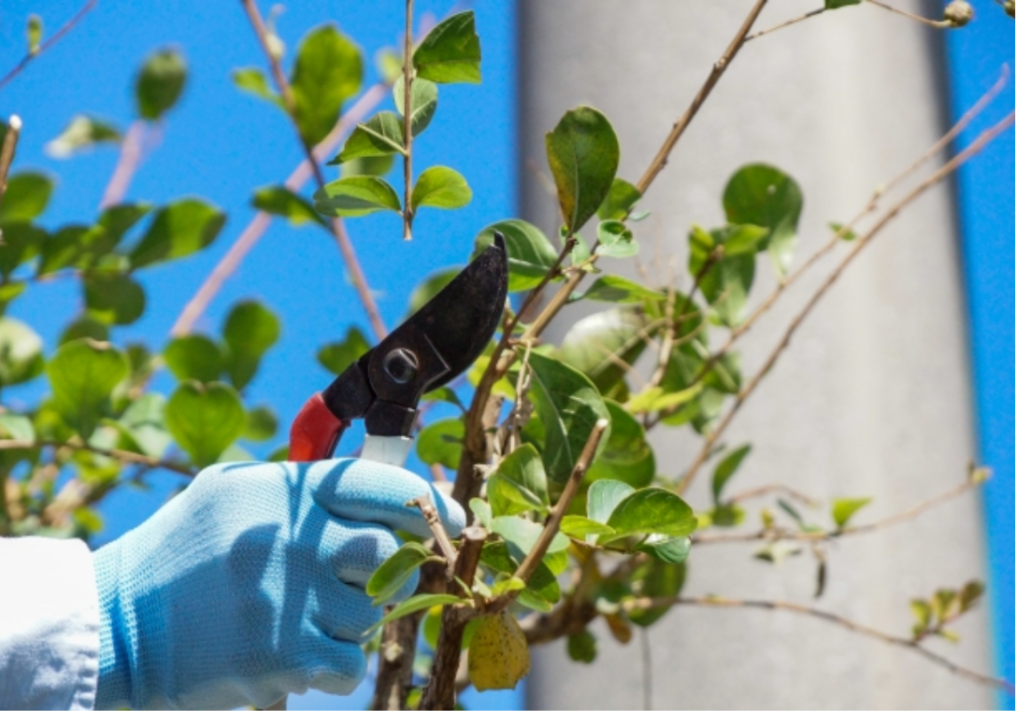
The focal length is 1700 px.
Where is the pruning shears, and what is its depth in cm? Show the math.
Position in the image: (408, 366)
Opposite edges: (290, 460), (507, 270)
Size in the image = sqrt((507 - 290)^2 + (460 - 270)^2) = 288 px
Physical size: about 10.8 cm
Depth = focal length * physical size / size in the image = 1700 * 10.8 / 288 = 63.8 cm
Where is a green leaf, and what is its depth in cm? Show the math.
Position in the image: (563, 412)
Opposite edges: (558, 360), (567, 479)
Size in the image = sqrt((567 - 558)^2 + (479 - 360)^2) = 119 px
Physical size: about 4.3 cm
Depth = focal length * physical size / size in the image = 1700 * 4.3 / 119 = 61.4 cm
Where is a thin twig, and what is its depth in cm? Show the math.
Position in the image: (838, 532)
Opposite edges: (694, 542), (984, 479)
Size in the image = sqrt((984 - 694)^2 + (542 - 479)^2) = 297 px
Physical size: about 14.0 cm
Depth = focal length * physical size / size in the image = 1700 * 14.0 / 297 = 80.1 cm
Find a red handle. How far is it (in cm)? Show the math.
Position in the image: (314, 431)
Opposite edges: (303, 461), (323, 400)
Size in the image = sqrt((323 - 303)^2 + (461 - 400)^2) = 64 px
Physical size: about 2.5 cm
Depth = focal length * physical size / size in the image = 1700 * 2.5 / 64 = 66.4 cm
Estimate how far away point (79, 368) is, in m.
0.75
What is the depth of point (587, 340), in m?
0.76
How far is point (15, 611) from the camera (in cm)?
68.4
